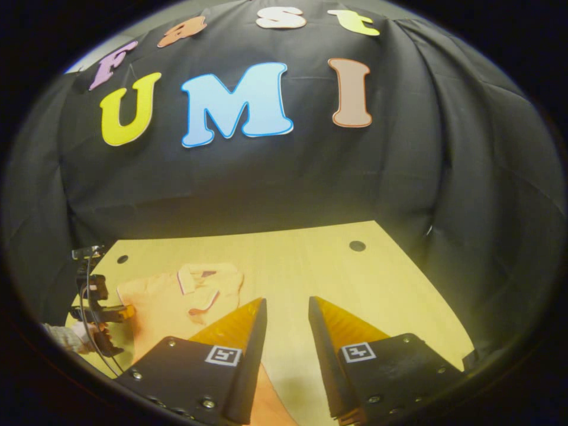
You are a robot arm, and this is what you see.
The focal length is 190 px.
Question: Give me the direct distance from the spot at pixel (165, 310) to the spot at pixel (331, 241). I need it in cm. Round it.
Answer: 55

Question: What is the depth value of the spot at pixel (218, 143)? I need it in cm. Round it.
Answer: 57

Question: Depth reading at the spot at pixel (242, 290)? I need it in cm. Round it.
Answer: 44

Question: Estimate the real-world distance between the spot at pixel (275, 342) and the spot at pixel (218, 143). I need it in cm. Round it.
Answer: 65

